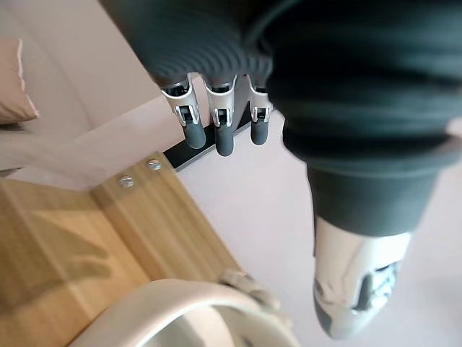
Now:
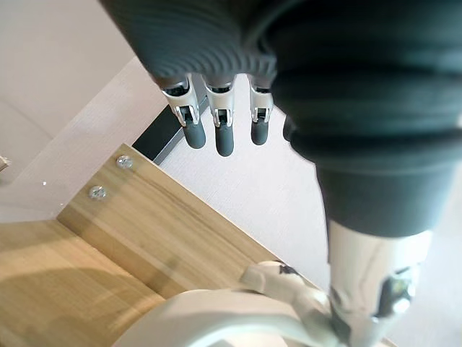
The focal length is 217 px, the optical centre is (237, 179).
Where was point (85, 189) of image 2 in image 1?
[118, 176]
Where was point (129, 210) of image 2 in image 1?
[145, 203]
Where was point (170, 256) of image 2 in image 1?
[165, 248]
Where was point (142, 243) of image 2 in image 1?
[147, 231]
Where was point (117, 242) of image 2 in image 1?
[129, 224]
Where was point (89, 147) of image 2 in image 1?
[130, 144]
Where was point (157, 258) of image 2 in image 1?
[154, 246]
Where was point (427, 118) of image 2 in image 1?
on the gripper
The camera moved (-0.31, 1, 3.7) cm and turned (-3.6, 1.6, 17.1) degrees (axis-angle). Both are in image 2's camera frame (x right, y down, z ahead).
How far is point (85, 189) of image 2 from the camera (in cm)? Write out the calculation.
Match in image 1: (118, 176)
Lens distortion: small
With the camera's turn undone = (118, 176) rotated by (3.6, -1.6, -17.1) degrees = (113, 199)
Shift in x = 113 - 85 = 28 px
Pixels from centre = 113 - 237 = -124 px
Depth = (focal length * move right - pixels from centre * move ahead) / shift = (217 * (-0.31) - (-124) * 3.7) / 28 = (-67.27 - (-458.8)) / 28 = 391.53 / 28 = 14.0 cm
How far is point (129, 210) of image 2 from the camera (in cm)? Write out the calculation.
Match in image 1: (145, 203)
Lens distortion: small
With the camera's turn undone = (145, 203) rotated by (3.6, -1.6, -17.1) degrees = (148, 217)
Shift in x = 148 - 129 = 19 px
Pixels from centre = 148 - 237 = -89 px
Depth = (focal length * move right - pixels from centre * move ahead) / shift = (217 * (-0.31) - (-89) * 3.7) / 19 = (-67.27 - (-329.3)) / 19 = 262.03 / 19 = 13.8 cm
